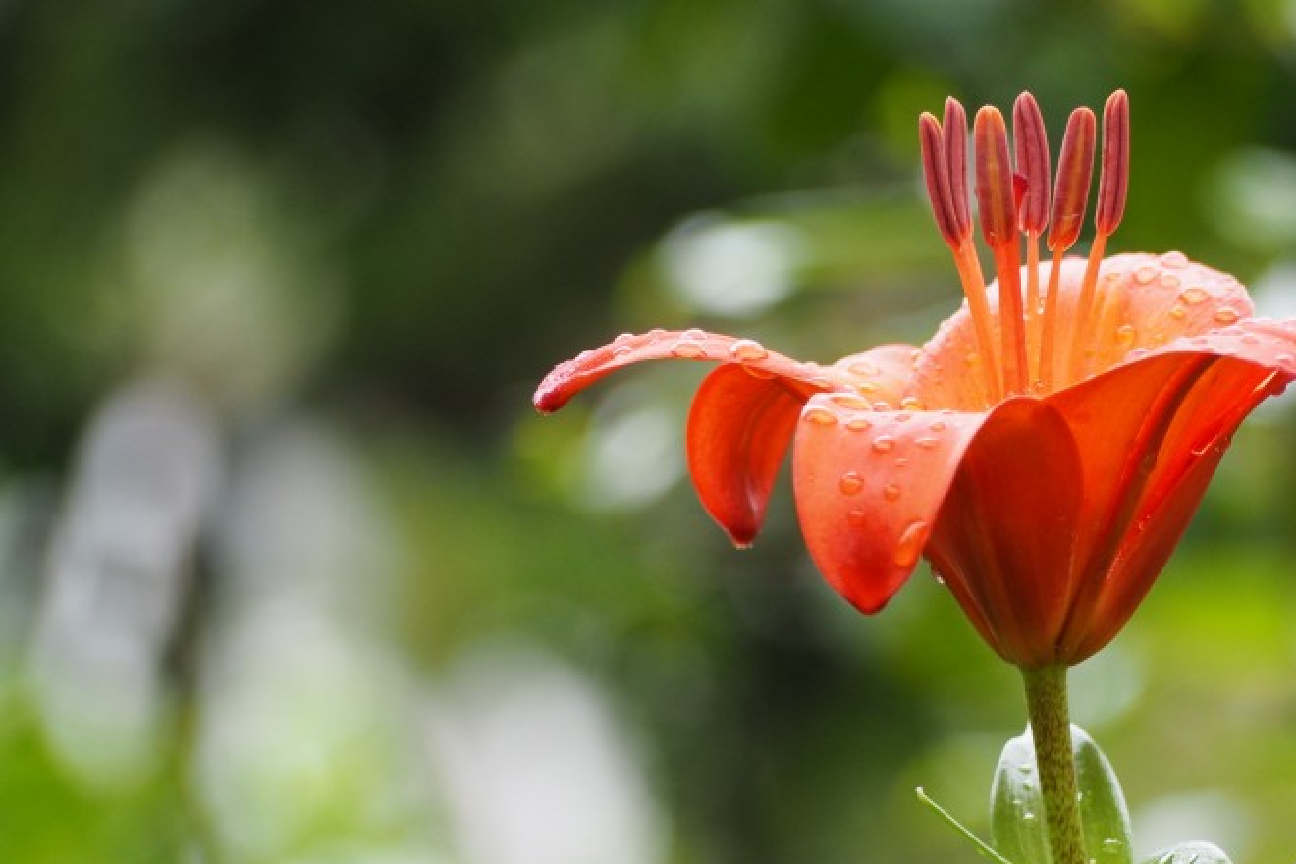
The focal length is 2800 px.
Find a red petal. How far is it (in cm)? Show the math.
Pixel: (672, 348)
Edges: (546, 376), (833, 376)
Size in the image = 833 - 546 = 287 px
Real size ≈ 3.7 cm
Distance = focal length × real size / size in the image = 2800 × 3.7 / 287 = 36.1 cm
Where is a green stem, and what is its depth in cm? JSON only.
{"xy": [1061, 798], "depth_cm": 35.2}
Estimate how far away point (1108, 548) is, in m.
0.36
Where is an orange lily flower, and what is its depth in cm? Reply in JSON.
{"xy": [1022, 407], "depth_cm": 33.8}
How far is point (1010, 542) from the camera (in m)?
0.35
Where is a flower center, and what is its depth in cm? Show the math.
Pixel: (1029, 220)
Edges: (1026, 95), (1026, 389)
Size in the image = 389 - 95 = 294 px
Real size ≈ 4.1 cm
Distance = focal length × real size / size in the image = 2800 × 4.1 / 294 = 39.0 cm
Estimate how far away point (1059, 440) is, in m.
0.34
